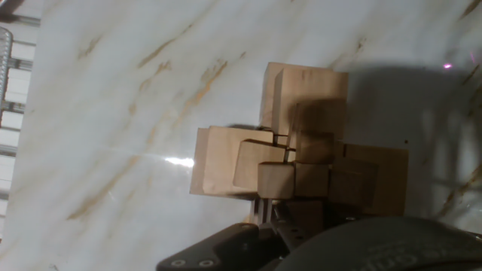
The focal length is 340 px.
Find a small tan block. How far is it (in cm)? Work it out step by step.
Position in the image: (276, 172)
Endpoints: (258, 181), (294, 181)
Apparent size = 294 - 258 = 36 px
True size: about 2.1 cm
Distance = focal length * true size / apparent size = 340 * 2.1 / 36 = 19.8 cm
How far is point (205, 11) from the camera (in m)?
0.360
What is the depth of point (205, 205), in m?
0.356
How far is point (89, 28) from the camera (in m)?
0.355
